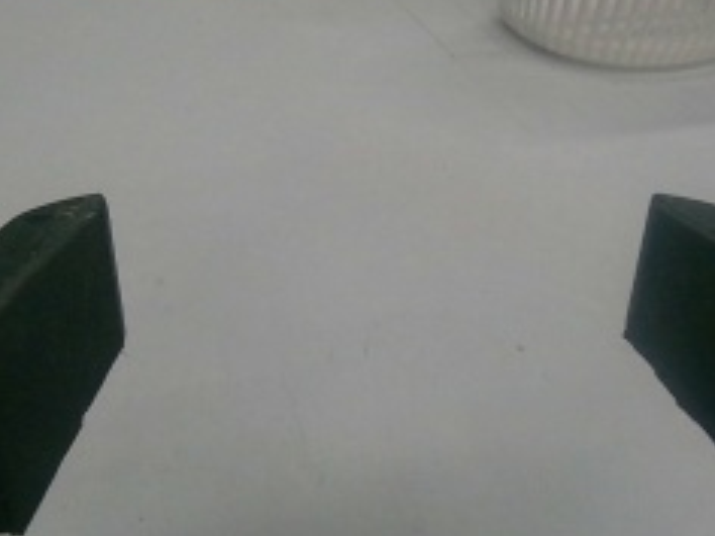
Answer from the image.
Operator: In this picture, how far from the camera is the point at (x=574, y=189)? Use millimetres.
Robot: Roughly 236 millimetres from the viewpoint.
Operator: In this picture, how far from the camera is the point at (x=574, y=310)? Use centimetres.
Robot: Depth: 19.1 centimetres.
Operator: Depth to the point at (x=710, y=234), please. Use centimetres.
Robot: About 8.9 centimetres.
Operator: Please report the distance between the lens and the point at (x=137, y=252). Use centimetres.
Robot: The depth is 20.0 centimetres.
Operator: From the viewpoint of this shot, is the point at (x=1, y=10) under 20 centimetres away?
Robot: no
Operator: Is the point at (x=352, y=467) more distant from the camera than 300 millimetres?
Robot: no
